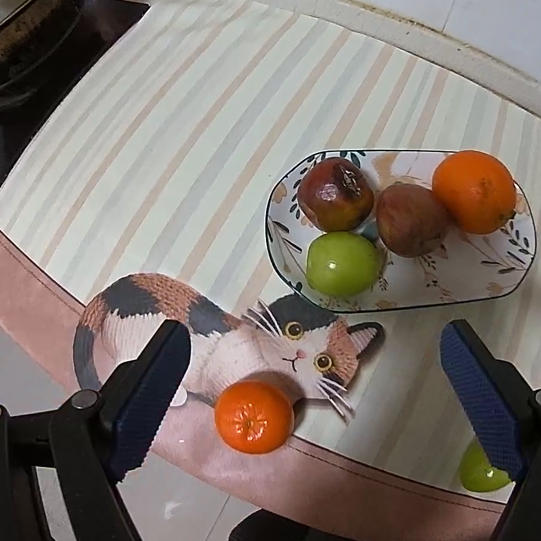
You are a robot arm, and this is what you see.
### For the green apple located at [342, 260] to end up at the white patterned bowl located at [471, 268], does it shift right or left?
right

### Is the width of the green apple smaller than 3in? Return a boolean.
true

